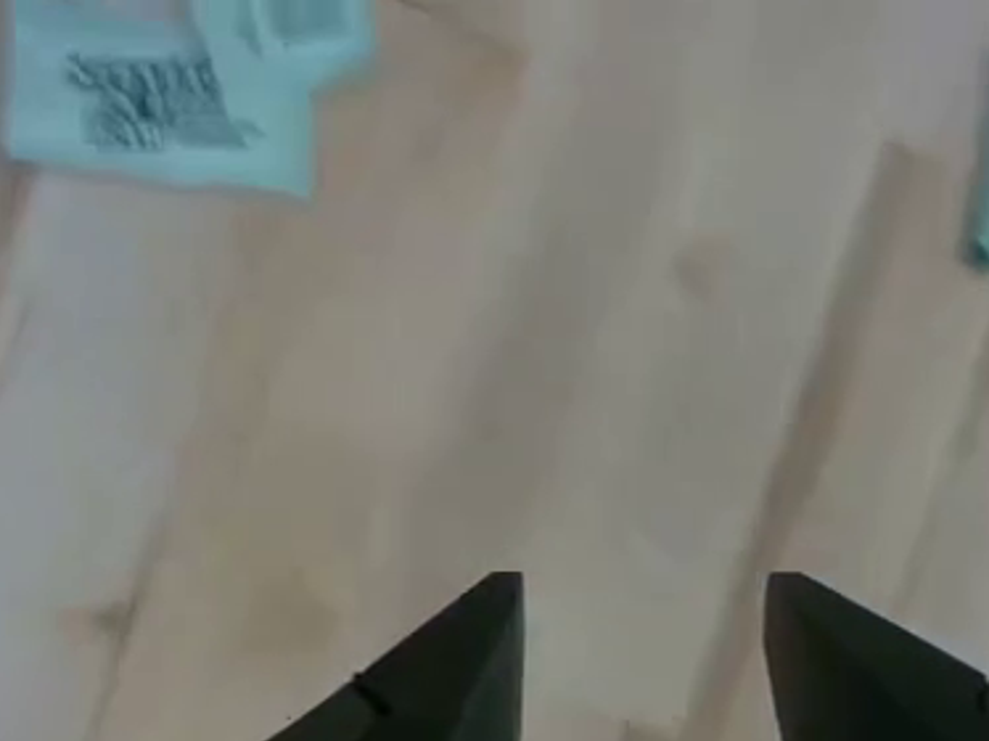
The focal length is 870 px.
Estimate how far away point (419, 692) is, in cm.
7.3
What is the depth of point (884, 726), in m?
0.08
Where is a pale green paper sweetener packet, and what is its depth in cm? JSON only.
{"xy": [125, 107], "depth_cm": 18.4}
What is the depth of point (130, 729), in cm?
19.8
